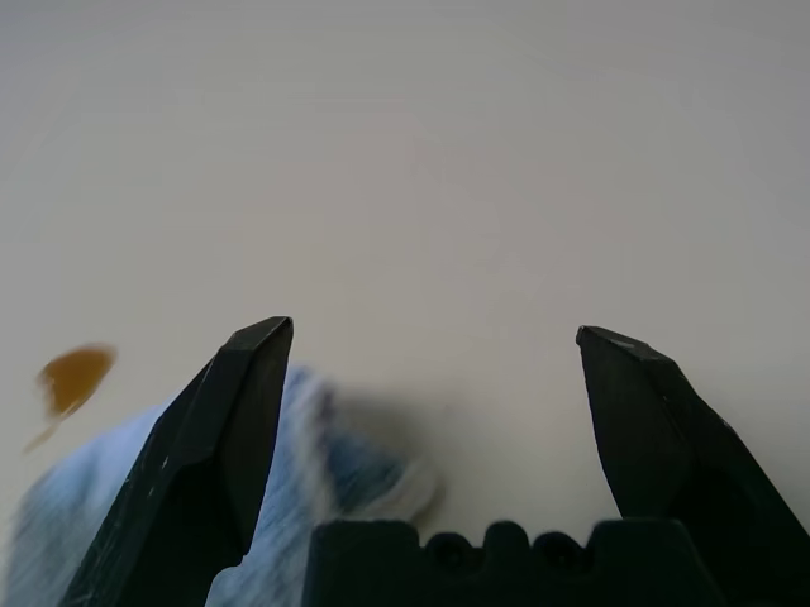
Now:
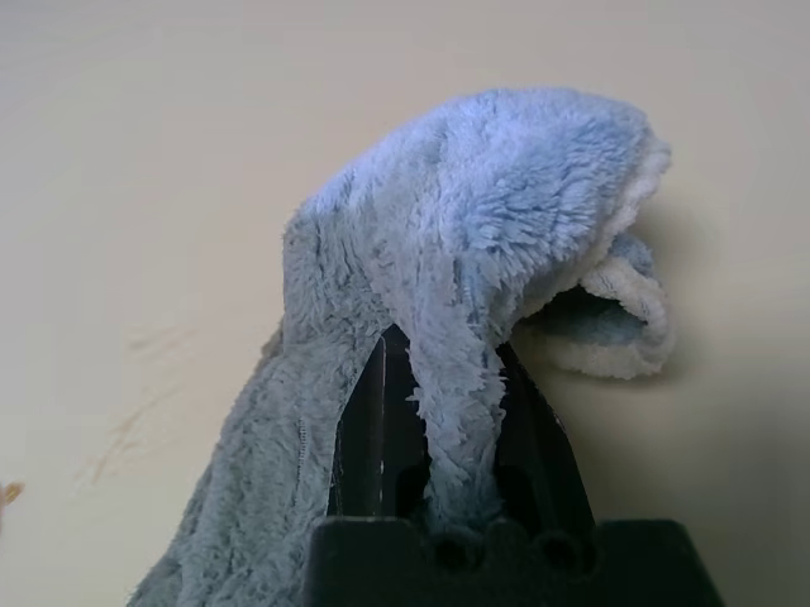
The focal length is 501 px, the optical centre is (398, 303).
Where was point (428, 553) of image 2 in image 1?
on the gripper
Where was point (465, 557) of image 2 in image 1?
on the gripper
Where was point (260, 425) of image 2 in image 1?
out of view
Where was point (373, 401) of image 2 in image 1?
on the gripper
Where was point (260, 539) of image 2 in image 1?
out of view
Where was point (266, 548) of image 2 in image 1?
out of view
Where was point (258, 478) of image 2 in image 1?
out of view
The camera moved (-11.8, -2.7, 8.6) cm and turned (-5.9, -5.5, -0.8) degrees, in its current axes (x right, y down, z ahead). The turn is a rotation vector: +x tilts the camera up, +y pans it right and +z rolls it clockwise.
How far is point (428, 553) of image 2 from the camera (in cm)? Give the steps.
In image 1: it moves with the camera, so can't triangulate
Depth by eye ≈ 6.1 cm
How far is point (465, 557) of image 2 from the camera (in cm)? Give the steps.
In image 1: it moves with the camera, so can't triangulate
Depth by eye ≈ 6.2 cm
